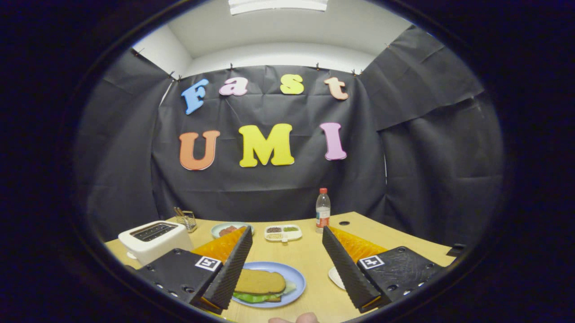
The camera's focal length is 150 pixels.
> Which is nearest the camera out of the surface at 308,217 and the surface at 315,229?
the surface at 315,229
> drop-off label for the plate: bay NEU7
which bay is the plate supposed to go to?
Bay NEU7
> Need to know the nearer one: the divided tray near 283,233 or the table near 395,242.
the table
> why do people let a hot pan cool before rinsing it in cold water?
The sudden temperature change can warp the pan.
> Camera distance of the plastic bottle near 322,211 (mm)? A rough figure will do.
approximately 566 mm
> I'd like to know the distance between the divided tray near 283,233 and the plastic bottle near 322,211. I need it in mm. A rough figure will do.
approximately 202 mm
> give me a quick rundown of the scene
A two-jaw gripper is over a light wood table with a white toaster, a few plates, a divided tray and a bottle. The blue plate in front holds what looks like bread over some greens. Black cloth hangs behind, with colorful letters spelling Fast UMI.
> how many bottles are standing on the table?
There is one bottle on the table.
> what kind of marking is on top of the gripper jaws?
Each jaw has a small black and white square tag, like a fiducial marker.
